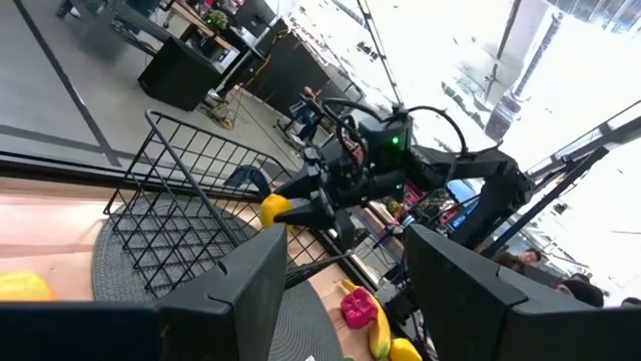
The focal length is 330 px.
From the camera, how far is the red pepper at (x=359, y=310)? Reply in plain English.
Measured from the camera, the red pepper at (x=359, y=310) is 59.0 centimeters away.
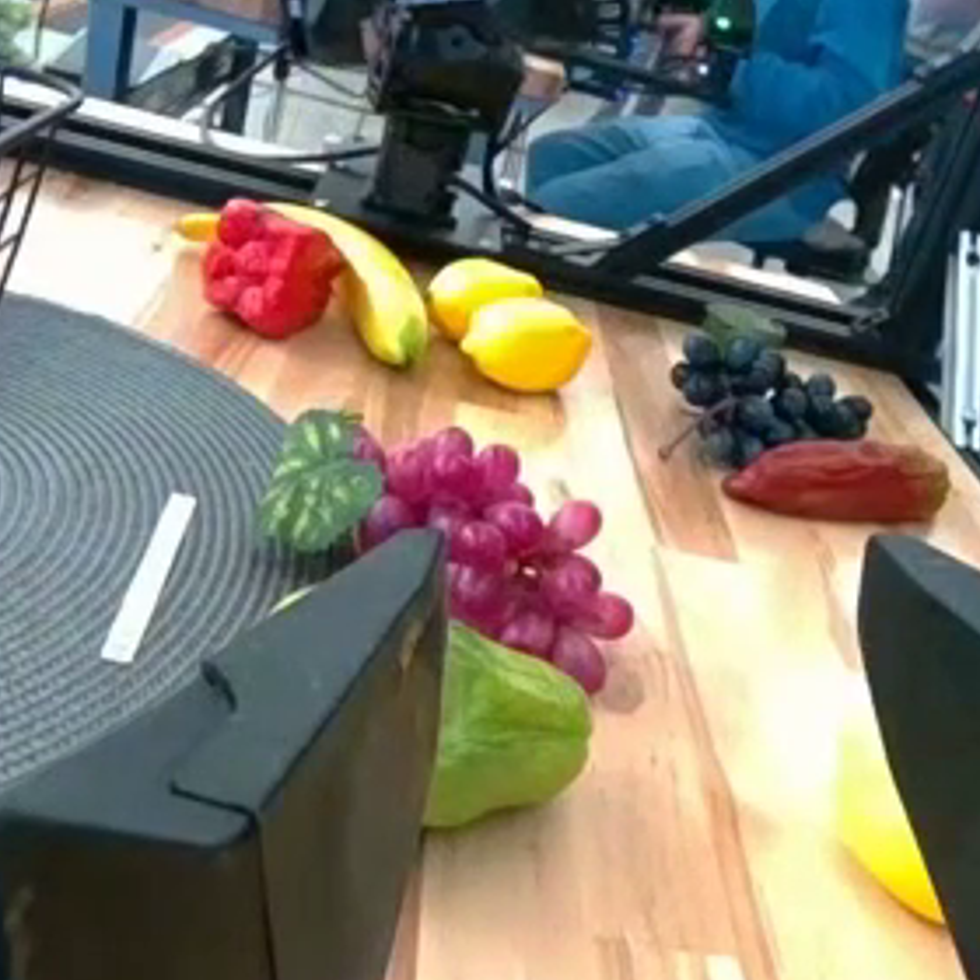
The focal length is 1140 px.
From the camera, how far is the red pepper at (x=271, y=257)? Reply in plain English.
Measured from the camera, the red pepper at (x=271, y=257) is 57.8 centimeters away.
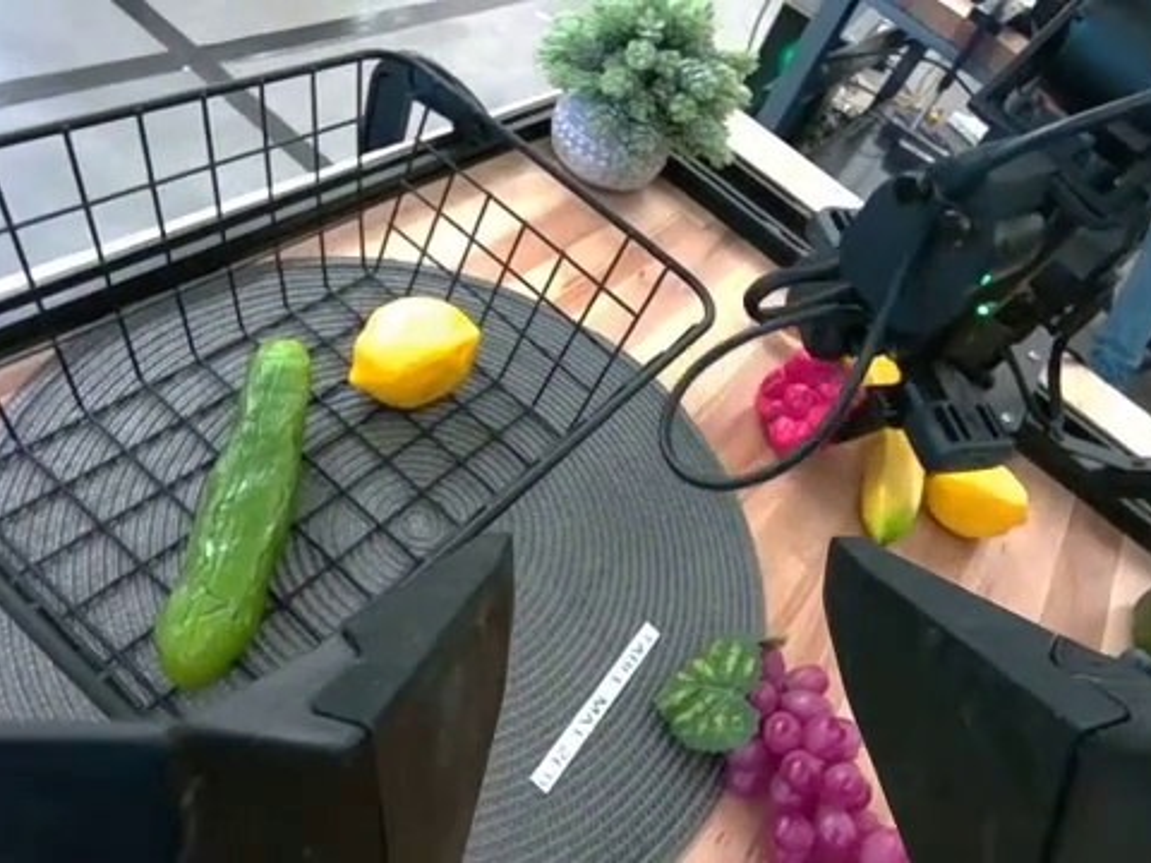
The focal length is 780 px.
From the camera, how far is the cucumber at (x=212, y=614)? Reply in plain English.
Measured from the camera, the cucumber at (x=212, y=614) is 28.6 centimeters away.
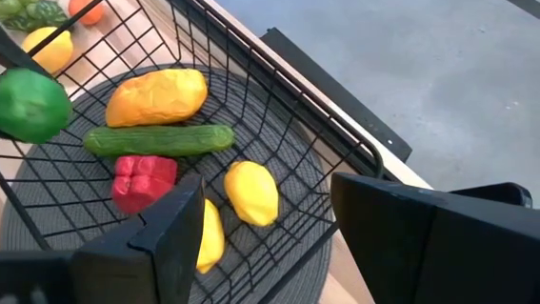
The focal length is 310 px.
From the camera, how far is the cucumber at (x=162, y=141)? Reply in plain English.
Measured from the camera, the cucumber at (x=162, y=141) is 33.0 centimeters away.
